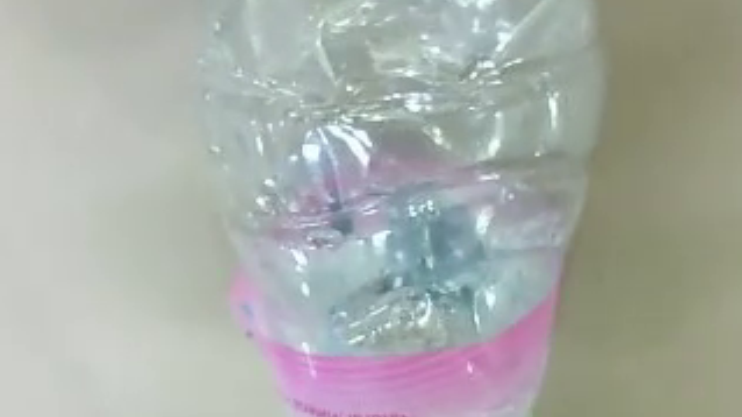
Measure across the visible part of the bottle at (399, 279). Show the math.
Actual size ≈ 3.8 cm
Endpoints: (238, 279), (557, 279)
Apparent size = 557 - 238 = 319 px
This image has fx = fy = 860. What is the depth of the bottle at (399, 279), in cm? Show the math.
Depth = focal length × actual size / apparent size = 860 × 3.8 / 319 = 10.2 cm
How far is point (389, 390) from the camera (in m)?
0.096
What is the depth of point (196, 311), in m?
0.174
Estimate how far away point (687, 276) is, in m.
0.155
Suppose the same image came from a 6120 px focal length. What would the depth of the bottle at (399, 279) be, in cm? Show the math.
Depth = focal length × actual size / apparent size = 6120 × 3.8 / 319 = 72.9 cm
